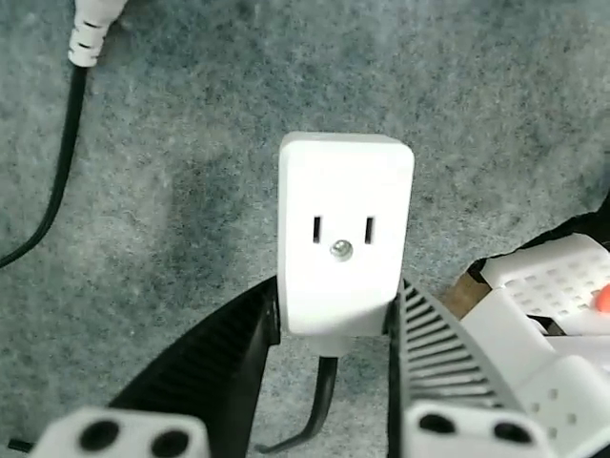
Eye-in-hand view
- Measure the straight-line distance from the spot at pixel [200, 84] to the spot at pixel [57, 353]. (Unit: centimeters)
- My estimate is 15.4 cm.
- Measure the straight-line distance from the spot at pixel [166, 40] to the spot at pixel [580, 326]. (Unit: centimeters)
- My estimate is 23.3 cm.
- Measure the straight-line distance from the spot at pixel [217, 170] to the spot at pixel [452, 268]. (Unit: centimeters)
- My estimate is 12.6 cm.
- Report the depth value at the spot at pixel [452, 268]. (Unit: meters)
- The spot at pixel [452, 268] sits about 0.218 m away.
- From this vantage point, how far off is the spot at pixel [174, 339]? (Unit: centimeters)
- Looks like 21.9 cm.
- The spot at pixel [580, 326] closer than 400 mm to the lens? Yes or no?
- Yes.
